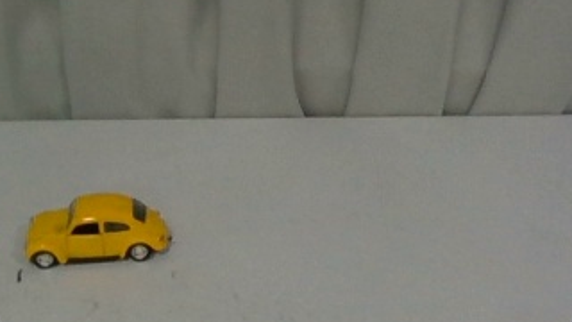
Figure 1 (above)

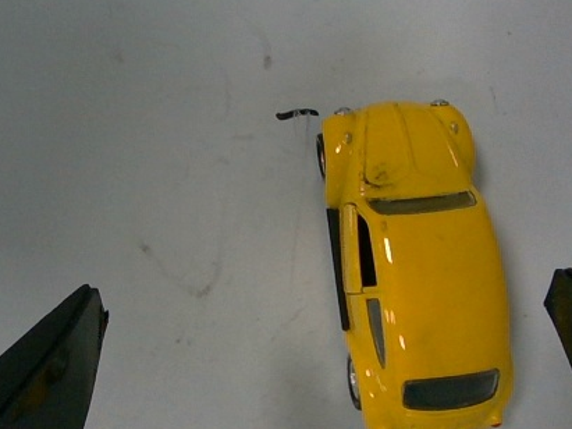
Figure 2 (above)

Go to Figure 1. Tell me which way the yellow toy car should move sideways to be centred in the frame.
Right.
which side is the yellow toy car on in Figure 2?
Right.
